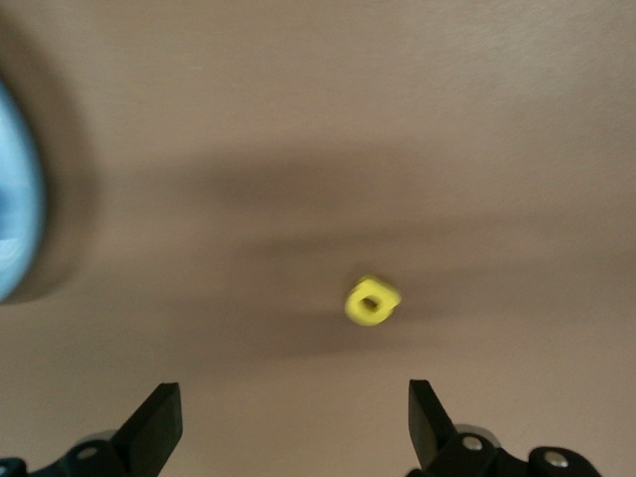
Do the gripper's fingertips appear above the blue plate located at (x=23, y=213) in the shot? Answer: No.
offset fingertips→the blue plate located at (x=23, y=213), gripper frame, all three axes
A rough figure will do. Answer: Left 6 inches; up 3 inches; forward 2 inches.
